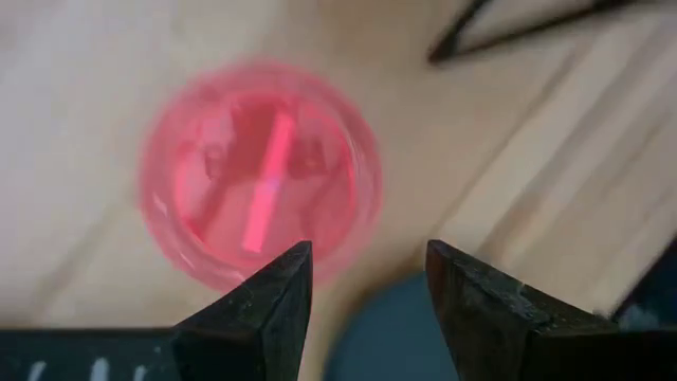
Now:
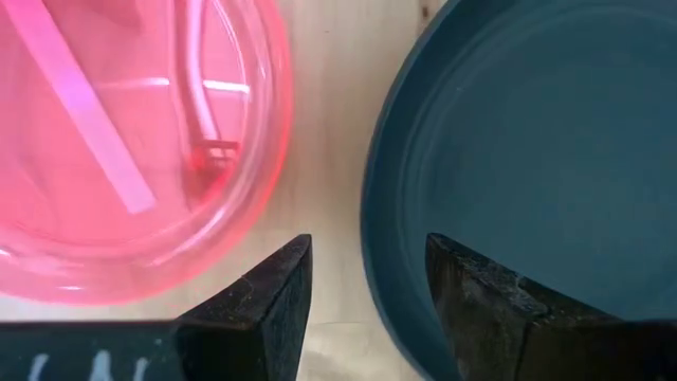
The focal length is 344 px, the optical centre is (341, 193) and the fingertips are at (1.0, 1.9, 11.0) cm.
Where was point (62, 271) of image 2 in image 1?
[191, 260]
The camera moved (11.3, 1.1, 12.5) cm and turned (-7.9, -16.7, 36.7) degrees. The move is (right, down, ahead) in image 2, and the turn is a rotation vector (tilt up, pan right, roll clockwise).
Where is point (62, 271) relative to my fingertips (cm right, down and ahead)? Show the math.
In image 1: (191, 260)
Lens distortion: small
Without the rotation = (191, 260) rotated by (7.9, 16.7, -36.7) degrees = (344, 252)
Shift in x = 344 - 62 = 282 px
Pixels from centre = 344 - 341 = 3 px
Depth = (focal length * move right - pixels from centre * move ahead) / shift = (344 * 11.3 - 3 * 12.5) / 282 = (3887.2 - 37.5) / 282 = 3849.7 / 282 = 13.7 cm
Right of the camera ≈ -11.3 cm
Down from the camera ≈ 3.1 cm
From the fingertips = (right, down, depth) - fingertips = (-11.3, 3.1, 13.7) - (1.0, 1.9, 11.0) = (-12.3, 1.2, 2.7) cm
If I closed now, would that point be between the fingertips? no
